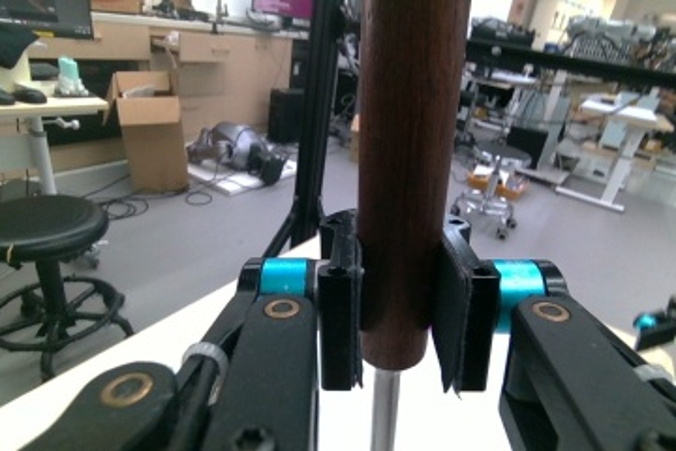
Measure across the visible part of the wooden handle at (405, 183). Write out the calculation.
Real size ≈ 1.8 cm
Opposite edges: (362, 180), (446, 186)
Size in the image = √((446 − 362)² + (186 − 180)²) = 84 px
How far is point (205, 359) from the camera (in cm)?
6.6
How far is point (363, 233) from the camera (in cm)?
9.2
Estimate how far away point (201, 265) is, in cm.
169.9
